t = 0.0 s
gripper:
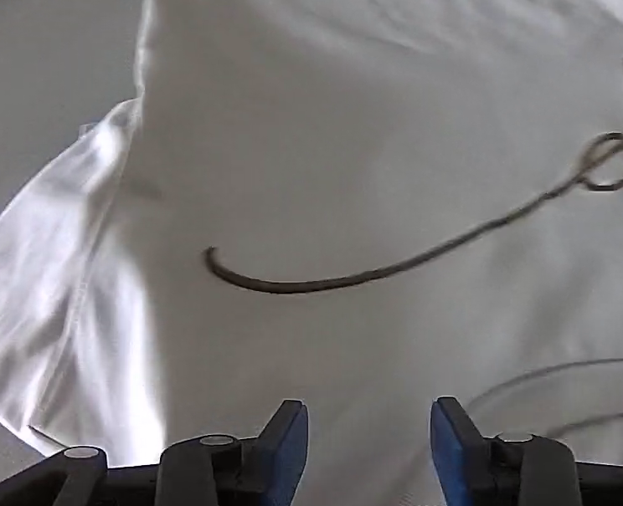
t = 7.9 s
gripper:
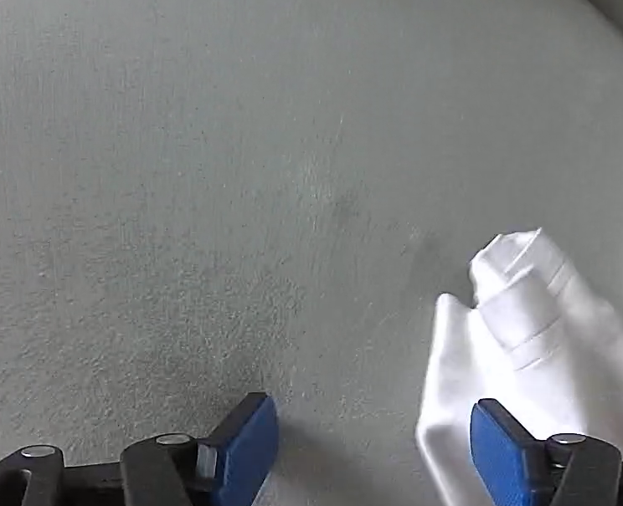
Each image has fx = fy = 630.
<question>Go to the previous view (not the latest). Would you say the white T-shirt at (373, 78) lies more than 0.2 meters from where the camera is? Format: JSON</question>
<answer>{"value": true}</answer>
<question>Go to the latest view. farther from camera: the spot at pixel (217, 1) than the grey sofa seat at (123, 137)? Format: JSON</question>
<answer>{"value": true}</answer>
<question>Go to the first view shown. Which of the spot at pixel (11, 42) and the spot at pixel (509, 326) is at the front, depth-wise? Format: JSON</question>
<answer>{"value": "spot at pixel (509, 326)"}</answer>
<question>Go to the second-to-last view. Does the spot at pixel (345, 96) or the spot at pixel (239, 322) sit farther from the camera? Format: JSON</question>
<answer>{"value": "spot at pixel (345, 96)"}</answer>
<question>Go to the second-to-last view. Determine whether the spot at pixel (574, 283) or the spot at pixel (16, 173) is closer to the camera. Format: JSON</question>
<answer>{"value": "spot at pixel (574, 283)"}</answer>
